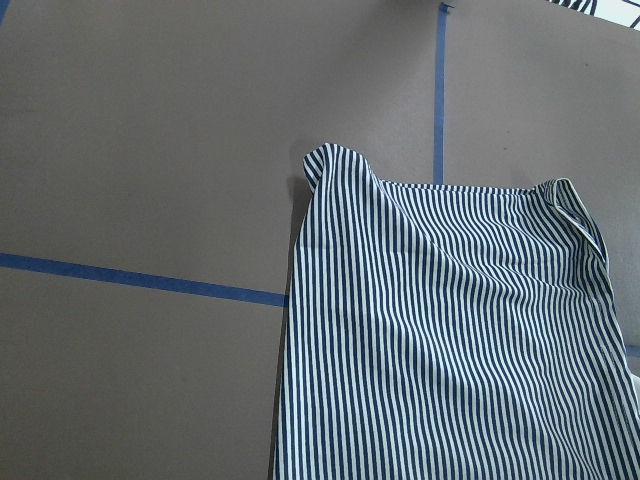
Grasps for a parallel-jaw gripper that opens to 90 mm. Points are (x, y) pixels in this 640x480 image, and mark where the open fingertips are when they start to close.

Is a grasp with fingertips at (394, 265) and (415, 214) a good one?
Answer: No

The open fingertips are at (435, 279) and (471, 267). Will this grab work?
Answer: No

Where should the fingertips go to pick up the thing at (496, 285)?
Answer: [[457, 297], [470, 261]]

